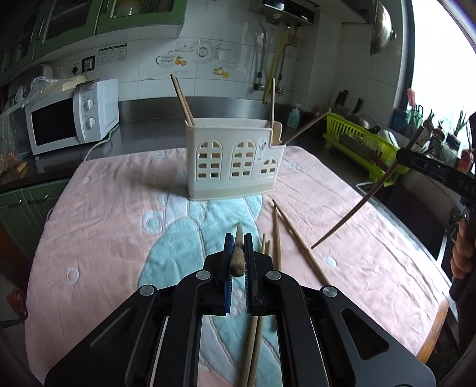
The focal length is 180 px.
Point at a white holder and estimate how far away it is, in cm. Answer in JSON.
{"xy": [235, 158], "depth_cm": 31.9}
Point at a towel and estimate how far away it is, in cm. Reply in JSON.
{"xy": [104, 238], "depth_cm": 22.8}
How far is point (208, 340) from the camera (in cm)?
15.1
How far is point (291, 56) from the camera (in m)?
0.923
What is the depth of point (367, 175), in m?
0.651
